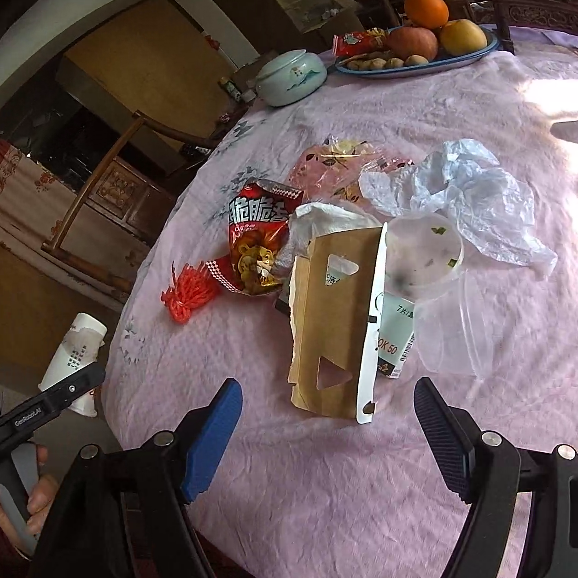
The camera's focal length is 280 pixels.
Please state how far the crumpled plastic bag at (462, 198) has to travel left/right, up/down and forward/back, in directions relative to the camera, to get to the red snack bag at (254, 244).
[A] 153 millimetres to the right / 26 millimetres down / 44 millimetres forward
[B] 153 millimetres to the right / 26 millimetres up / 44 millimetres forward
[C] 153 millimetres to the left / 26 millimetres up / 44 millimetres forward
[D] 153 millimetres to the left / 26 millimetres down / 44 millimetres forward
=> [D]
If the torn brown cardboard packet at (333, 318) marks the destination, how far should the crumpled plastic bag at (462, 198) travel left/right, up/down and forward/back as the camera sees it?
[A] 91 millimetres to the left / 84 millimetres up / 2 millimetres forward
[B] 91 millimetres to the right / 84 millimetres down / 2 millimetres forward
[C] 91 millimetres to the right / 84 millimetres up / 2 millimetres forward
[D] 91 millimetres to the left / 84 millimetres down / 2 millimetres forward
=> [D]
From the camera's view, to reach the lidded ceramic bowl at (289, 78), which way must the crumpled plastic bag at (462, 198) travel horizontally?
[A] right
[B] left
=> [B]
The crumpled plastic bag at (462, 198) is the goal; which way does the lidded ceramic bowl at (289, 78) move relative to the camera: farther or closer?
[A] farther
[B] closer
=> [B]
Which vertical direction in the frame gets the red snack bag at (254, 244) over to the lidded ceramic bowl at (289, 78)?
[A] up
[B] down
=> [A]
